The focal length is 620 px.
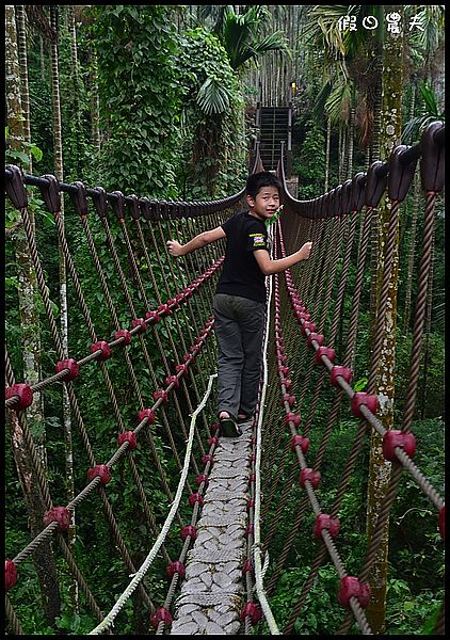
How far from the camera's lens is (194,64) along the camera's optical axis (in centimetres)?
633

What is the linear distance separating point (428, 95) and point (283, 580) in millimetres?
4363

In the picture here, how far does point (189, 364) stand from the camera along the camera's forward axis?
257 cm

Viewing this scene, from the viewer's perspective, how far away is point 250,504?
195 centimetres

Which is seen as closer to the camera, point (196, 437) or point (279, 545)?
point (196, 437)

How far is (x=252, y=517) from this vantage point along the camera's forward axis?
1.87 m

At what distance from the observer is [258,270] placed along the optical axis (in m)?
2.39

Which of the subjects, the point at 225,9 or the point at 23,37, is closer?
the point at 23,37

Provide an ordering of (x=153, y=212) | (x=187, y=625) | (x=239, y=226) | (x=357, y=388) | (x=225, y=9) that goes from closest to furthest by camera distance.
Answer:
(x=187, y=625)
(x=239, y=226)
(x=153, y=212)
(x=357, y=388)
(x=225, y=9)

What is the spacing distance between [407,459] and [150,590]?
3.32 metres

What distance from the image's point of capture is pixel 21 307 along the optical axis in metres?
3.68

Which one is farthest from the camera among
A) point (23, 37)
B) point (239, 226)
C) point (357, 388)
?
point (23, 37)

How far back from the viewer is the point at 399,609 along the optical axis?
126 inches

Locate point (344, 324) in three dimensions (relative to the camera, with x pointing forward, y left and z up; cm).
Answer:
(927, -181, -7)

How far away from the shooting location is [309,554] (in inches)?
174

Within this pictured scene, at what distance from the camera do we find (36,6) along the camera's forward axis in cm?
479

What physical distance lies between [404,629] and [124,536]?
68.8 inches

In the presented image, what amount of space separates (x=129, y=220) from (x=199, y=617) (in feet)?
8.43

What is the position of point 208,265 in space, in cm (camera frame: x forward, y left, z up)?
(443, 12, 39)

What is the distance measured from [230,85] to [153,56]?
311cm

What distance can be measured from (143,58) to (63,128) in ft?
22.6

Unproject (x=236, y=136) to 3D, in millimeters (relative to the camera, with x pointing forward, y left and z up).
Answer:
(7348, -134, 2193)
